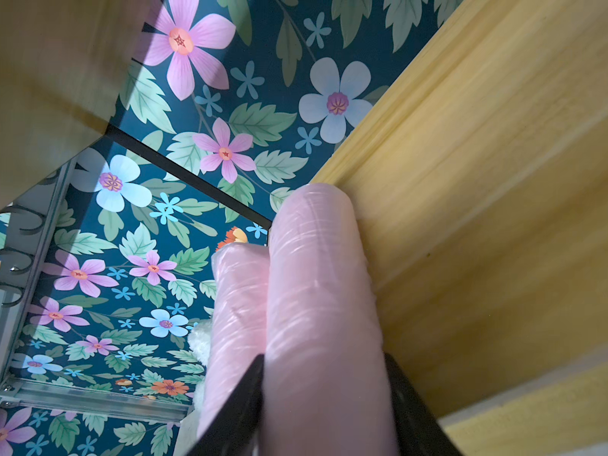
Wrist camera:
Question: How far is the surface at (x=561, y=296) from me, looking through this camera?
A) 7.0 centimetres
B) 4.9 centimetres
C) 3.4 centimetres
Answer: A) 7.0 centimetres

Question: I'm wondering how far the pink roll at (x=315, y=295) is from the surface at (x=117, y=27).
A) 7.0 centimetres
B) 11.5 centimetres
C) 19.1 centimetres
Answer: C) 19.1 centimetres

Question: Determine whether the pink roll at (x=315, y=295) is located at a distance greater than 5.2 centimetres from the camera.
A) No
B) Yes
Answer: B) Yes

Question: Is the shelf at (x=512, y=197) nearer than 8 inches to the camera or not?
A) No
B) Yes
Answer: B) Yes

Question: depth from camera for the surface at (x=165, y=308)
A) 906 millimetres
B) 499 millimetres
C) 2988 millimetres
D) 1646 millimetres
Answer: B) 499 millimetres

